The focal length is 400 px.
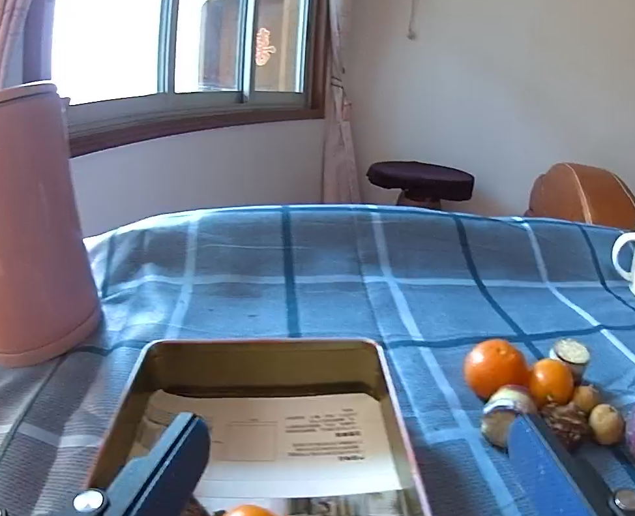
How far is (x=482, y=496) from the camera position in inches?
6.92

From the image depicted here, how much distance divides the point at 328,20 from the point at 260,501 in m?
2.508

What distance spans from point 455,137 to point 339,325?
2.363 metres

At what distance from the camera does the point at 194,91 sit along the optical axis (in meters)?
1.468

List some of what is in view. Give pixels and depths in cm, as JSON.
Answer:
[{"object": "tin box", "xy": [325, 464], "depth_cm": 20.4}]

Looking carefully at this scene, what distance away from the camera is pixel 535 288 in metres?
0.425

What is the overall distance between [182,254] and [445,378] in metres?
0.292

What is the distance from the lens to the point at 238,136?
1.700 metres

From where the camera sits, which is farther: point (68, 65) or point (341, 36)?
point (341, 36)

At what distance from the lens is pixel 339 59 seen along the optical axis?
2248 mm

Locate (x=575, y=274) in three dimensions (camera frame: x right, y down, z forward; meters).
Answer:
(0.341, 0.013, 0.449)

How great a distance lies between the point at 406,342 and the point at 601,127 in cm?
249.0

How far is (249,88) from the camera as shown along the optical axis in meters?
1.779

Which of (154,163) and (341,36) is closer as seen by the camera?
(154,163)

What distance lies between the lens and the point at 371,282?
0.407 metres

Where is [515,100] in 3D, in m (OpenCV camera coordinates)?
(1.193, -1.025, 2.134)

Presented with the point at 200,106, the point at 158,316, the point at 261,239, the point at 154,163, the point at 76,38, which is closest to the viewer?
the point at 158,316

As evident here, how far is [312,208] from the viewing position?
471 millimetres
